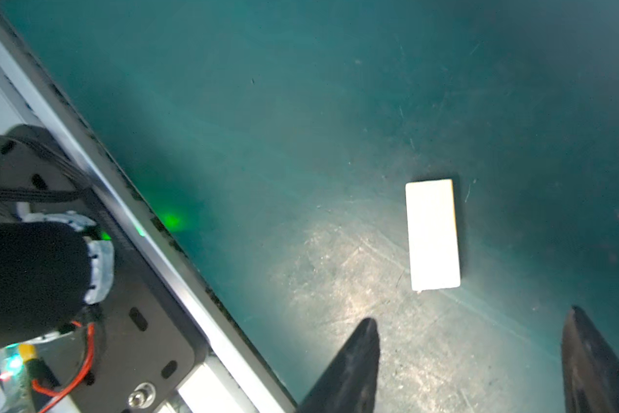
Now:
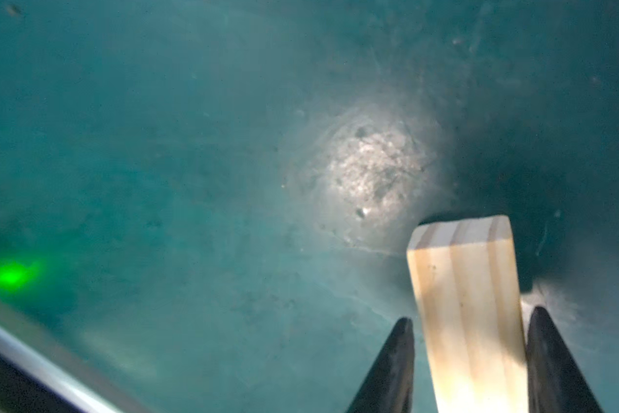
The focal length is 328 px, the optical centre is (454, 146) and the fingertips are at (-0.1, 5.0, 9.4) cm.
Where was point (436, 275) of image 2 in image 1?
[416, 198]
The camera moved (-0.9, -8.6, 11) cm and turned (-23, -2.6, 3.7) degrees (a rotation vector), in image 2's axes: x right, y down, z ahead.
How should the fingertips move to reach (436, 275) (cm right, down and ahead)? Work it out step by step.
Same point in image 1: (416, 198)
Lens distortion: small
Corrected for the turn = (416, 198) rotated by (23, 2.6, -3.7) degrees = (430, 66)
Shift in y = 66 − 275 = -209 px
Pixels from centre = 66 − 146 = -80 px
Depth = (focal length × move down − pixels from centre × move ahead) / shift = (328 × (-8.6) − (-80) × 11) / (-209) = (-2820.8 − (-880)) / (-209) = -1940.8 / (-209) = 9.3 cm
Right of the camera ≈ -0.5 cm
Down from the camera ≈ 3.4 cm
From the fingertips = (right, down, depth) − fingertips = (-0.5, 3.4, 9.3) − (-0.1, 5.0, 9.4) = (-0.4, -1.6, -0.1) cm
Between the fingers? maybe
